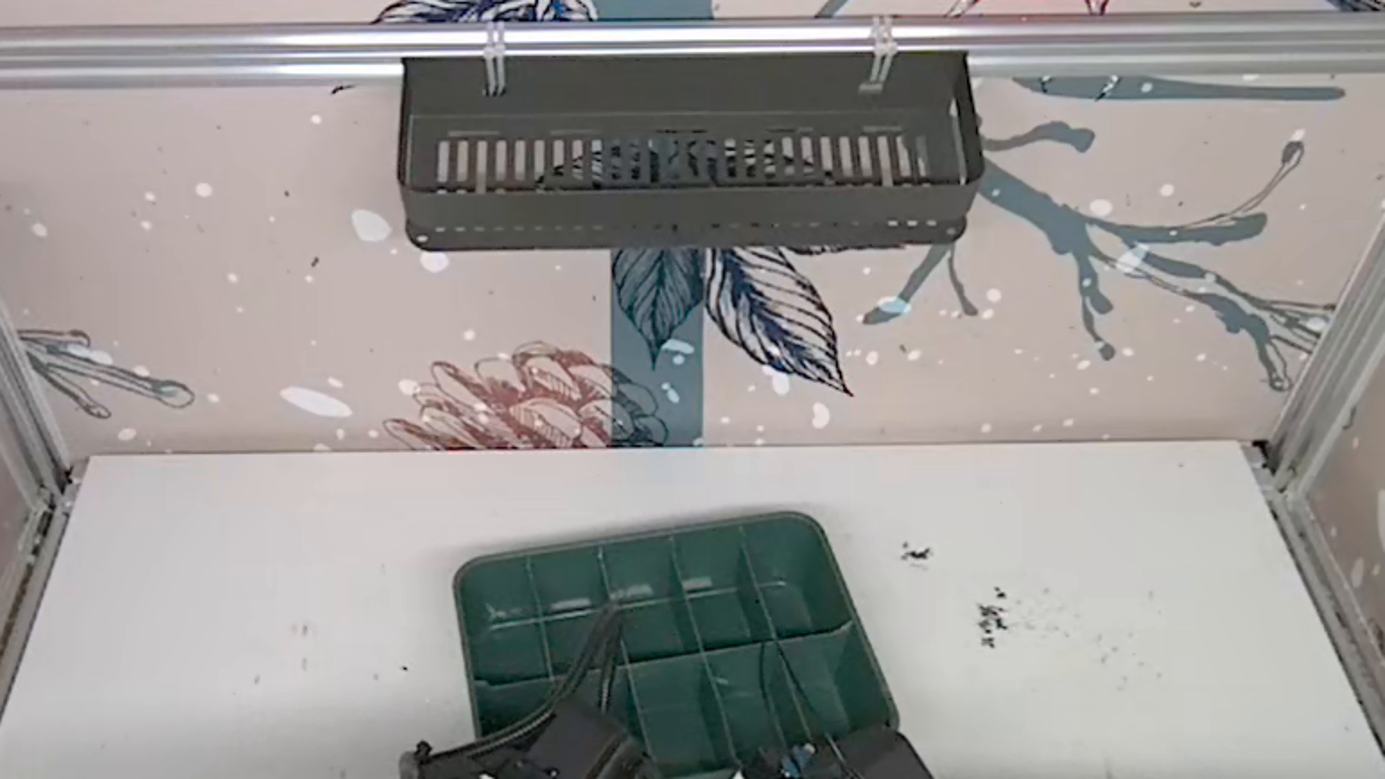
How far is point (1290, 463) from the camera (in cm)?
125.1
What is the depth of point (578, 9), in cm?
95.3
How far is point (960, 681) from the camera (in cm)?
107.6
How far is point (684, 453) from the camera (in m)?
1.245
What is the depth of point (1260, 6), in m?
0.947
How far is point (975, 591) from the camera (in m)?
1.128
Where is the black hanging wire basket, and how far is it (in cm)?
(492, 153), 95.2 cm
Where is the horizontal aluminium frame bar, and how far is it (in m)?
(1276, 45), 0.932 m
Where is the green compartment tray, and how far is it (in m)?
(734, 639), 1.104 m
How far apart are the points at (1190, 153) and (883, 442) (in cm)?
36.0
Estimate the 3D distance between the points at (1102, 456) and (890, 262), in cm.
30.6
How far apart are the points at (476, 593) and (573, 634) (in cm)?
11.0
